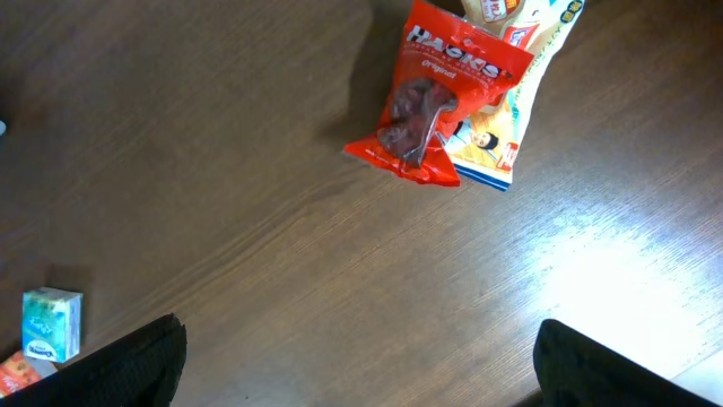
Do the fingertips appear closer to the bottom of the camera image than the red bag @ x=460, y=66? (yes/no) Yes.
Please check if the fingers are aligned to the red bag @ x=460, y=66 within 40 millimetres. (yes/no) No.
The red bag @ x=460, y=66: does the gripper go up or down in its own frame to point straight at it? Up.
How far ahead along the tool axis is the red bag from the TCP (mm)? 255 millimetres.
